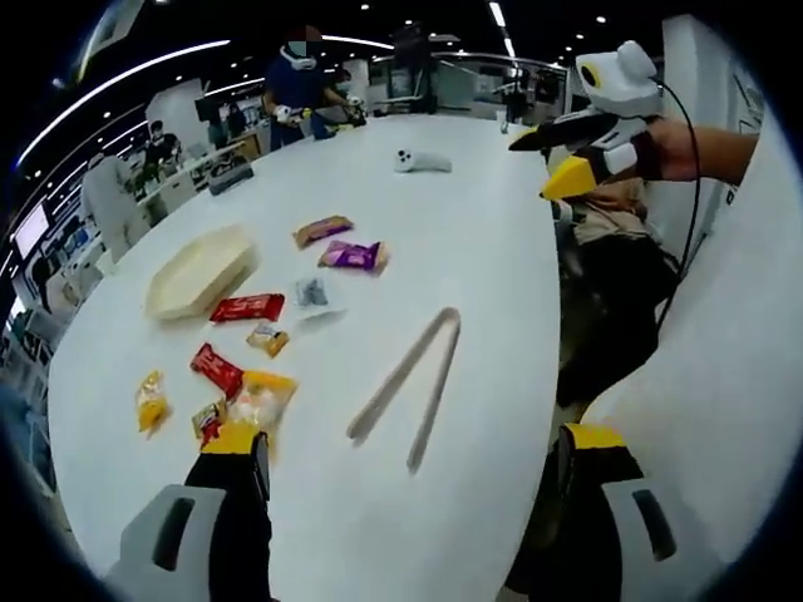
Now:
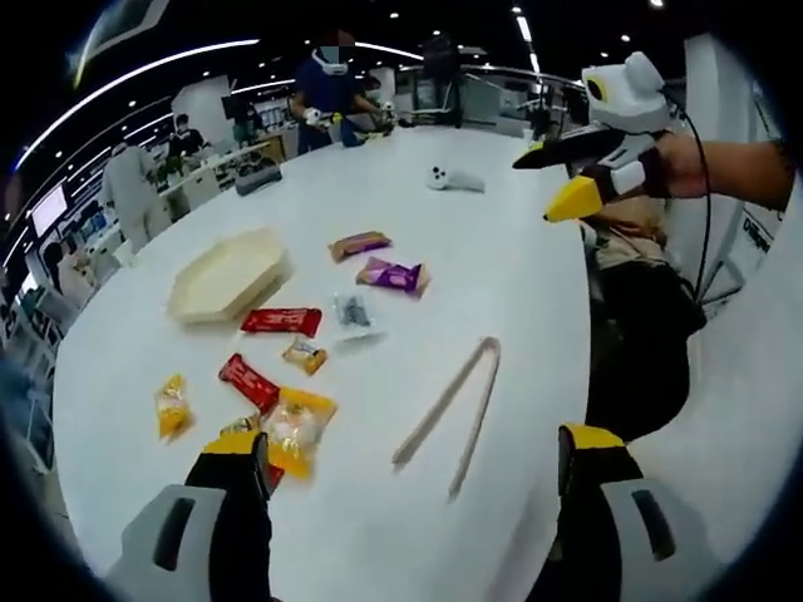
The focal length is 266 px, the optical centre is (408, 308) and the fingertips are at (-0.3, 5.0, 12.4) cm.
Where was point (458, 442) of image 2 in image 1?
[417, 412]
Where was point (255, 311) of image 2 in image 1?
[223, 302]
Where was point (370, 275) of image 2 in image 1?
[330, 257]
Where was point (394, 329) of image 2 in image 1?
[353, 306]
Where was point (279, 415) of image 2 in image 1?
[242, 397]
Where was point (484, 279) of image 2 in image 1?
[446, 253]
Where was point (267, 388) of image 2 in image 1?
[232, 372]
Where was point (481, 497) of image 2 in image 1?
[443, 469]
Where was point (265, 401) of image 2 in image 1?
[230, 385]
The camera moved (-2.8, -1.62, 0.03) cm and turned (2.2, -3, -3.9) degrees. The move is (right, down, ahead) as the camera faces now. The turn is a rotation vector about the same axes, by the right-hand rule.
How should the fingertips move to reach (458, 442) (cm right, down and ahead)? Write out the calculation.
Same point in image 1: (417, 412)
Lens distortion: too large to triangulate
Estimated depth ≈ 18.4 cm
Right of the camera ≈ 3.9 cm
Down from the camera ≈ 10.3 cm
Offset = (right, down, depth) - fingertips = (3.9, 10.3, 18.4) - (-0.3, 5.0, 12.4) = (4.2, 5.3, 6.0) cm
If I closed now, would that point be between the fingertips? no
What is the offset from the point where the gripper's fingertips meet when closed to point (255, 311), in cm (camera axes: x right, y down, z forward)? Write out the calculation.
Same point in image 1: (223, 302)
Lens distortion: too large to triangulate
Estimated depth ≈ 27.9 cm
Right of the camera ≈ -18.2 cm
Down from the camera ≈ 0.4 cm
Offset = (right, down, depth) - fingertips = (-18.2, 0.4, 27.9) - (-0.3, 5.0, 12.4) = (-17.9, -4.6, 15.5) cm
If I closed now, would that point be between the fingertips? no
